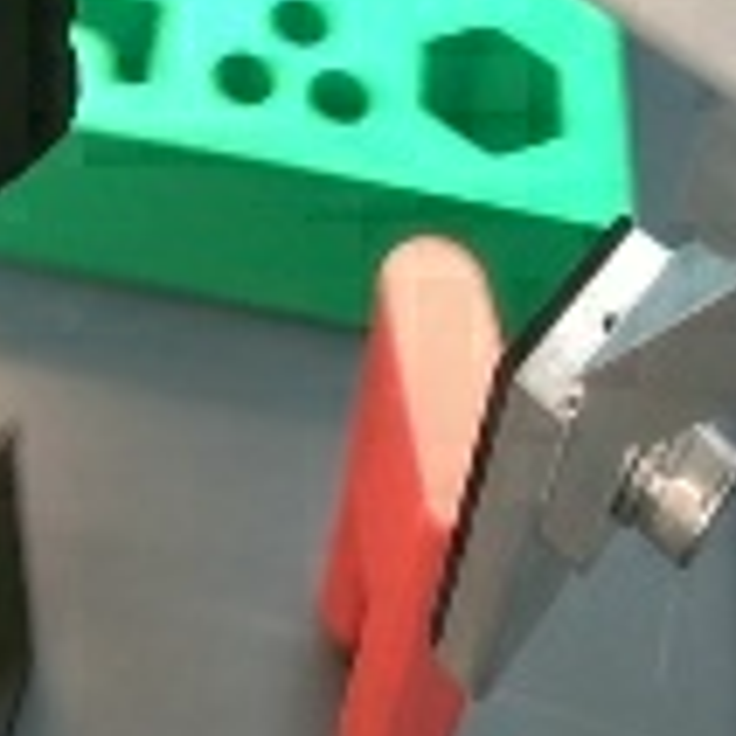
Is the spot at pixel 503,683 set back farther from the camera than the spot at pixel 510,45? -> nope
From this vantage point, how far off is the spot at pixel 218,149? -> approximately 0.347 m
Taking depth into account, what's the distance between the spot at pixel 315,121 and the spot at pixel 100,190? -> approximately 0.072 m
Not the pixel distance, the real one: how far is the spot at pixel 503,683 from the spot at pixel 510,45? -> approximately 0.172 m
